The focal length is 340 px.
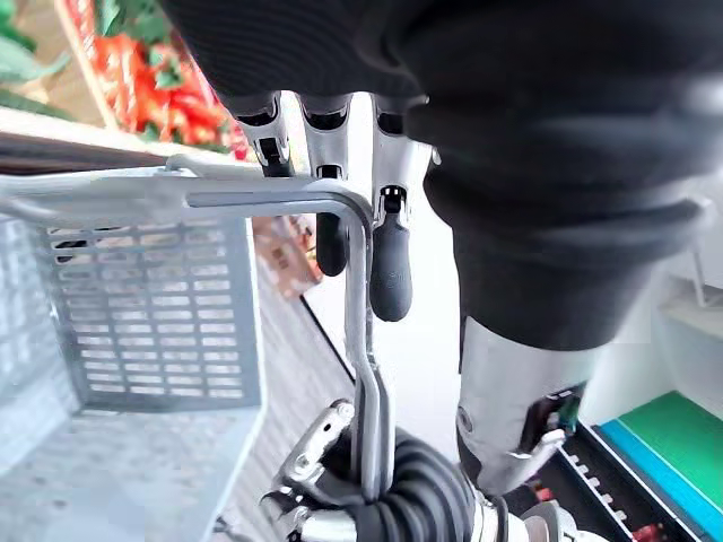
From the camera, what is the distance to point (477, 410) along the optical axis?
0.366 ft

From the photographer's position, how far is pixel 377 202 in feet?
0.468

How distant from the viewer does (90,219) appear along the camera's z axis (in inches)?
5.27

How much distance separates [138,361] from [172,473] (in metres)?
0.122

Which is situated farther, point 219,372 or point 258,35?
point 219,372

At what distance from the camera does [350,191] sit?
0.141 meters

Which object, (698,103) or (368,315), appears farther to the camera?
(368,315)

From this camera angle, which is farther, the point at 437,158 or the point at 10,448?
the point at 10,448

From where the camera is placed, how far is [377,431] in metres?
0.175

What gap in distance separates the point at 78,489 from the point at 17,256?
0.192m

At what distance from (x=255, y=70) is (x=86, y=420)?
40.6cm

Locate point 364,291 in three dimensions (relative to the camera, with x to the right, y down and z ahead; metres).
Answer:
(-0.003, 0.005, 0.151)

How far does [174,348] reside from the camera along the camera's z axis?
345mm

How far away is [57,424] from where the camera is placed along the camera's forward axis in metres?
0.324

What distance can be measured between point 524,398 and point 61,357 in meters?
0.416

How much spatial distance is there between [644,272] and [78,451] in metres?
0.418

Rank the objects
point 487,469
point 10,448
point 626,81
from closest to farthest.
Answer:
point 626,81 < point 487,469 < point 10,448

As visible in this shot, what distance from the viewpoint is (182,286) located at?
12.70 inches

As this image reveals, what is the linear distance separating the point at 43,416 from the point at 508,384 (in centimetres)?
41.4

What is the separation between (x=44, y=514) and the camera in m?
0.241

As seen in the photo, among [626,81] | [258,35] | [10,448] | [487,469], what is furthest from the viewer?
[10,448]

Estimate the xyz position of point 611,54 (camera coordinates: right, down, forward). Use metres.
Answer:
(0.030, -0.028, 0.043)

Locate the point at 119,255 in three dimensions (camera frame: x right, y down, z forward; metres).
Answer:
(-0.225, -0.023, 0.306)
